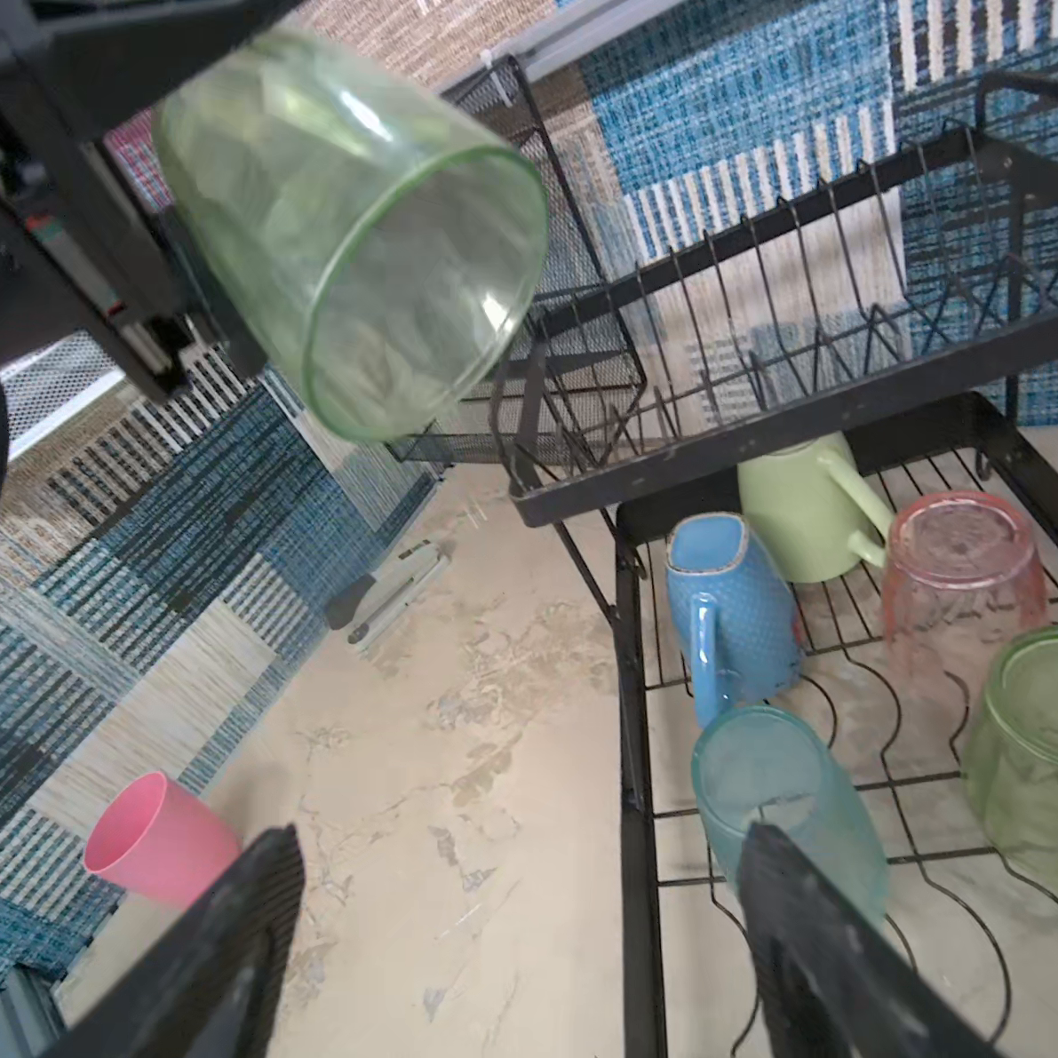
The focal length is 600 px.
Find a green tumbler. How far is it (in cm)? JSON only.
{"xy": [359, 205], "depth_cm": 13.6}
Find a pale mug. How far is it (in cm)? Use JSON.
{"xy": [815, 513], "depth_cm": 41.3}
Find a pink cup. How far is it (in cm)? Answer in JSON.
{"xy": [163, 846], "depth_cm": 49.8}
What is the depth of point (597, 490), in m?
0.269
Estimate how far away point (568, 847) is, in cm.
42.3
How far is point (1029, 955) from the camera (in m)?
0.281
